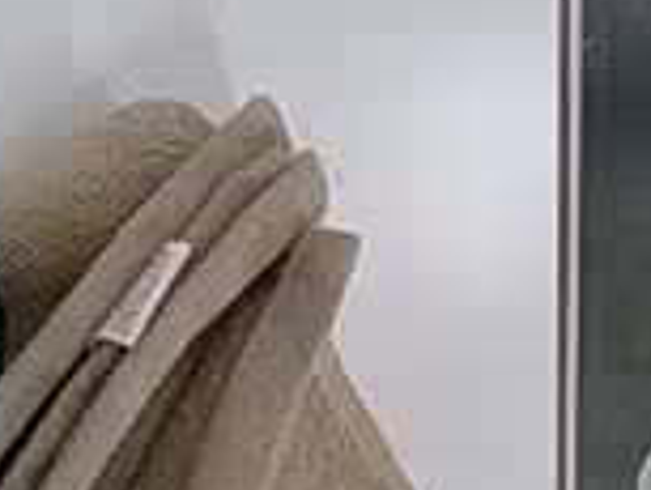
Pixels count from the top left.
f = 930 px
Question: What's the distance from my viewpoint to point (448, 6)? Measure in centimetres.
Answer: Looks like 37.4 cm.

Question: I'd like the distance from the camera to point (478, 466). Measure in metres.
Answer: About 0.444 m.

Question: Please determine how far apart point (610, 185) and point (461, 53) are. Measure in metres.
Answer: Roughly 3.023 m in a straight line.

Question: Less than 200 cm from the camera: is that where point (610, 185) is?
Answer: nope

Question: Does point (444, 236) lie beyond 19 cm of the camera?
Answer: yep

